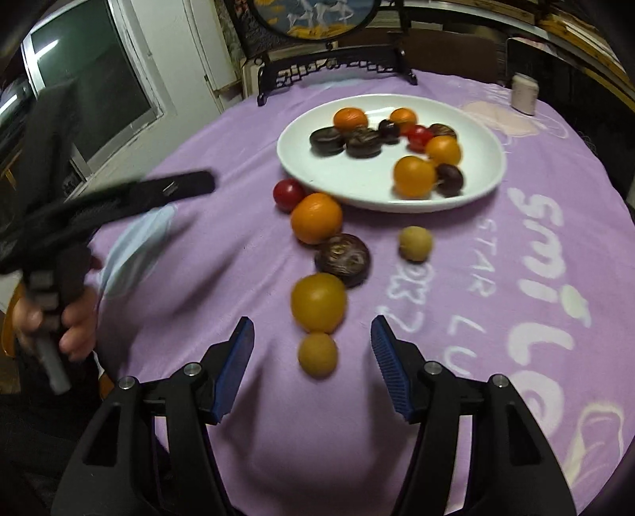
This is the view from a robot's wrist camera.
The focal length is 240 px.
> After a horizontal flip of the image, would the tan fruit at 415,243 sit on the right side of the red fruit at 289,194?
no
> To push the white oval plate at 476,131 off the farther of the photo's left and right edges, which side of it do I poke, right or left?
right
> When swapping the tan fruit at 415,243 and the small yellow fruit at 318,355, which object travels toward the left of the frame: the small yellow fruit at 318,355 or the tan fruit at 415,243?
the tan fruit
